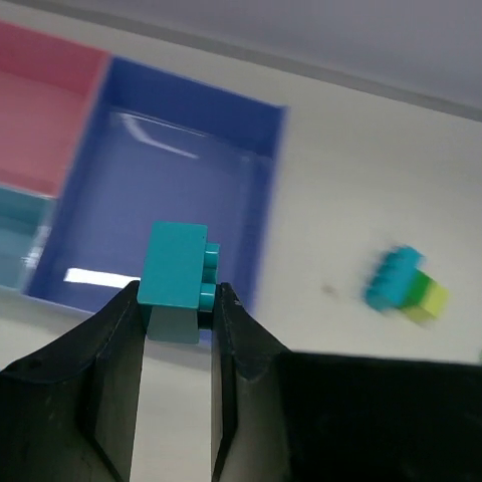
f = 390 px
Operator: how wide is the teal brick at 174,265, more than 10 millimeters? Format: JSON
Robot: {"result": true}
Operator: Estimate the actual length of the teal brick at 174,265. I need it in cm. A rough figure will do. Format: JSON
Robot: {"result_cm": 4}
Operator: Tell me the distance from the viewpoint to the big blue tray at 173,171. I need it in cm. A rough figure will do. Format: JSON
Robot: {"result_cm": 40}
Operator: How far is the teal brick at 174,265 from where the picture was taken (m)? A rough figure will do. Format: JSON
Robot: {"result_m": 0.13}
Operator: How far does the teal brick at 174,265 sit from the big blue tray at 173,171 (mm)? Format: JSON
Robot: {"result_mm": 285}
